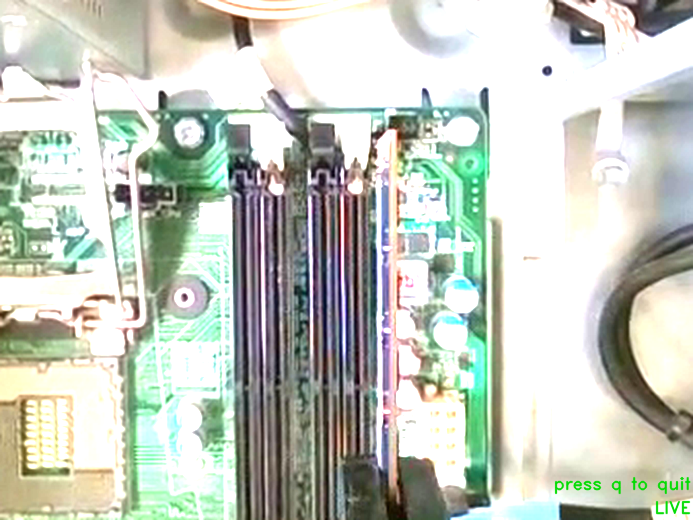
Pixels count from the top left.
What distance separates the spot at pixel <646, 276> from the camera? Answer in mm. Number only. 224
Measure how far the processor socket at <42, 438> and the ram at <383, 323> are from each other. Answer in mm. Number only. 97
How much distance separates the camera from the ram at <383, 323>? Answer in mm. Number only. 210
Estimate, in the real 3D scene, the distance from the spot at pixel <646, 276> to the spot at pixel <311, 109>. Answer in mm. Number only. 102
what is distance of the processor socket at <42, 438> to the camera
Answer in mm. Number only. 217
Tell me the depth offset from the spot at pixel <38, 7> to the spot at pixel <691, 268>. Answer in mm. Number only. 79
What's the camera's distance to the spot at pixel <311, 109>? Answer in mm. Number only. 214
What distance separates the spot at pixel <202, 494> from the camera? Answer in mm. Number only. 221
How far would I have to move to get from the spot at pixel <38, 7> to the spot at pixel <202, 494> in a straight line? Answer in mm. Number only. 135
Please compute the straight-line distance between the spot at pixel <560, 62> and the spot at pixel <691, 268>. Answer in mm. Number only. 66
